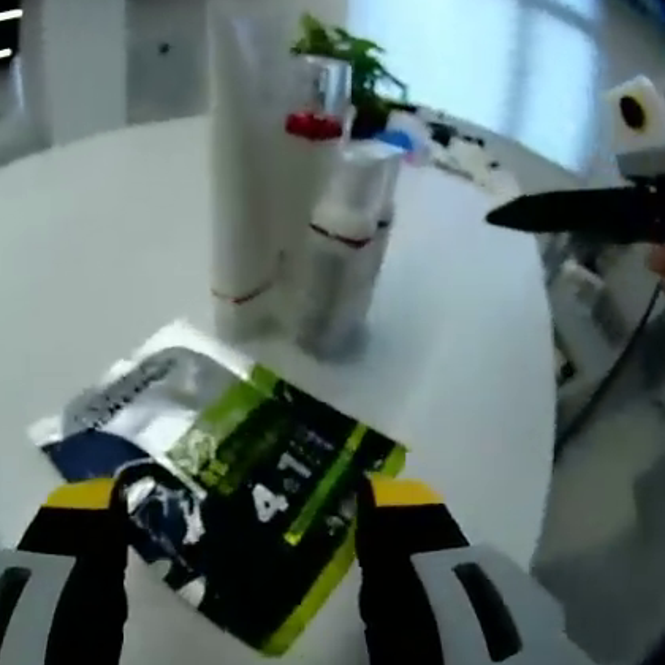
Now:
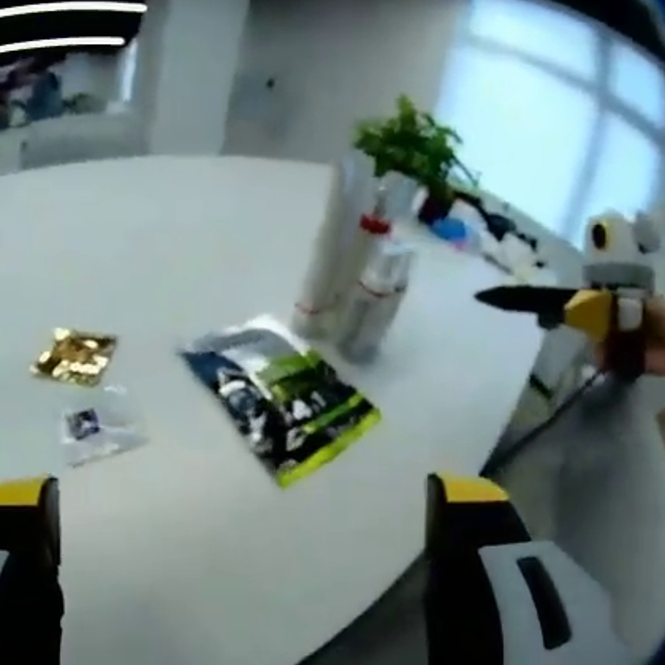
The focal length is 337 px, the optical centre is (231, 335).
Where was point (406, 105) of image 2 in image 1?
[311, 23]
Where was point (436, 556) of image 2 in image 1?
on the gripper
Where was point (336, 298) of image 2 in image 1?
[280, 260]
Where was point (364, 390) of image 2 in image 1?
[365, 411]
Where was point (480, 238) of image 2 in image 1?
[426, 146]
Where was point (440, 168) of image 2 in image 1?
[366, 79]
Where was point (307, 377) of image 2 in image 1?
[267, 423]
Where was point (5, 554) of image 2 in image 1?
on the gripper
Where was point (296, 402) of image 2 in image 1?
[256, 489]
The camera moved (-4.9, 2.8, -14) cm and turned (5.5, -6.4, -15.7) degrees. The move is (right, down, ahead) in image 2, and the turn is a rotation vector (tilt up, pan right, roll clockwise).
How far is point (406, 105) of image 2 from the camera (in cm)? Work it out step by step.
In image 1: (311, 23)
Lens distortion: too large to triangulate
Estimated depth: about 76.7 cm
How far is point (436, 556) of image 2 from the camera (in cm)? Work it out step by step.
In image 1: it moves with the camera, so can't triangulate
Estimated depth: about 6.3 cm
